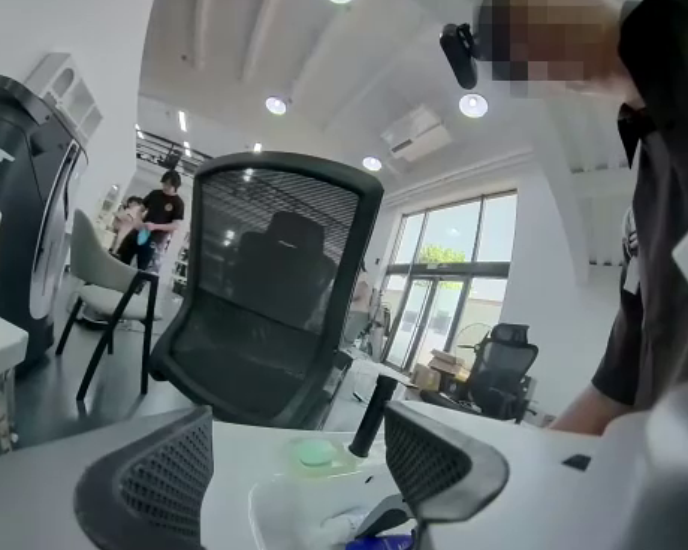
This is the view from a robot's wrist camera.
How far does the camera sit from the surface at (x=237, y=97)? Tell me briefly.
Approximately 426 cm.
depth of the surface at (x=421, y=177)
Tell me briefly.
Around 539 cm.
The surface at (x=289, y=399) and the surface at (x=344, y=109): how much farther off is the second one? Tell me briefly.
The gap is 418 cm.
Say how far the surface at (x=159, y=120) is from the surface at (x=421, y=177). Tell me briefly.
Close to 673 cm.
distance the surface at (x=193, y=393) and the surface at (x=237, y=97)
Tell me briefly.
Approximately 628 cm.
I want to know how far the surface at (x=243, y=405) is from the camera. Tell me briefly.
Approximately 41 cm.
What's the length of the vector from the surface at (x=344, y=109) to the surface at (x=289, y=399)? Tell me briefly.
approx 577 cm
